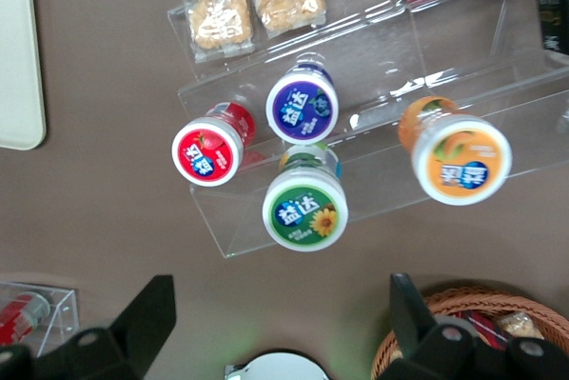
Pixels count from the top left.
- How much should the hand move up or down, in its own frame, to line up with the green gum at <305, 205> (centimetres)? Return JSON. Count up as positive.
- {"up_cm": 0.9}
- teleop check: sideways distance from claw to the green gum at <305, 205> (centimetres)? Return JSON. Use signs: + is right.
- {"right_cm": 0.8}
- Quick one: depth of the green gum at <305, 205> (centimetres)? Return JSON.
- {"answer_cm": 23.4}
